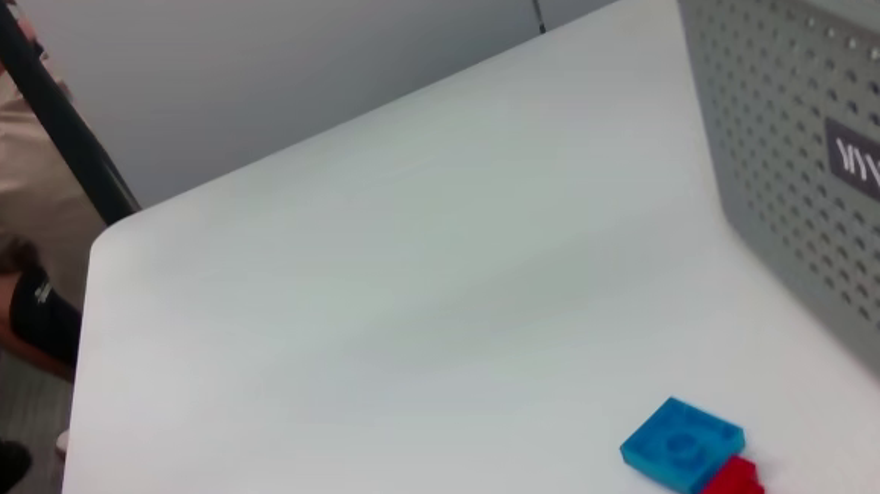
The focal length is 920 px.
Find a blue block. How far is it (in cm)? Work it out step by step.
Location: (683, 446)
Edges: (651, 478), (712, 417)
Span in the image = √((712 - 651)² + (478 - 417)²) = 86 px
Real span ≈ 3.3 cm
Distance = focal length · real span / span in the image = 920 · 3.3 / 86 = 35.3 cm
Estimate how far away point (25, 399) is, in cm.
209.5
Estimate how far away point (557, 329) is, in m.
0.44
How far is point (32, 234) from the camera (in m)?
1.37
